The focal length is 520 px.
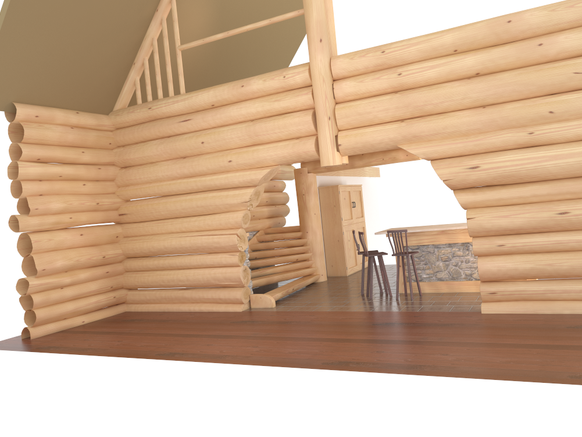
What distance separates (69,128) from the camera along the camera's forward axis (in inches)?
413

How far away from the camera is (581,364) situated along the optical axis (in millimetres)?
5363

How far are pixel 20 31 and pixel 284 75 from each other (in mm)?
4598

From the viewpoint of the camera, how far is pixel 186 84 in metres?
12.9

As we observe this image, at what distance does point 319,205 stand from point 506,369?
869cm

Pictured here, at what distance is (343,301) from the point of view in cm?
1015

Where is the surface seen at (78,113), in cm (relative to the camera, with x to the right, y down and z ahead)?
(-442, -218, 1072)

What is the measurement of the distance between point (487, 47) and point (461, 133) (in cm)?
137

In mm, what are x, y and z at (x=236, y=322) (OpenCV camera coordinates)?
(-965, 1847, 9197)

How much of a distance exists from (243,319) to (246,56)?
7.92m

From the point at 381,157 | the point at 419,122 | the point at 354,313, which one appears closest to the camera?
the point at 419,122

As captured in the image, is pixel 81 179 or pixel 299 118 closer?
pixel 299 118

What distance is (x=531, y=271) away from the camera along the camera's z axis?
7.70 meters

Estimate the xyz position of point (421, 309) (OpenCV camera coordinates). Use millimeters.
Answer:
(2193, 1537, 8682)

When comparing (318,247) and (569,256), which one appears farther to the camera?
(318,247)

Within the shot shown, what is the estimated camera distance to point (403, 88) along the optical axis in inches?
338

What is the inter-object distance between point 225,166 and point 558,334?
6410 millimetres

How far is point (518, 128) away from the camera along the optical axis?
7753 millimetres

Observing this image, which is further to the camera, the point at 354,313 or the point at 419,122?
the point at 354,313

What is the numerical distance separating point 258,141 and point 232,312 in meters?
3.36

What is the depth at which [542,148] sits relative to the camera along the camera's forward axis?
758cm

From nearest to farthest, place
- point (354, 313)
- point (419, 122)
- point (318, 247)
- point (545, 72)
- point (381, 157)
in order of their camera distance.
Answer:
1. point (545, 72)
2. point (419, 122)
3. point (354, 313)
4. point (381, 157)
5. point (318, 247)

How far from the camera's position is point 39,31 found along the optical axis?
29.8 ft
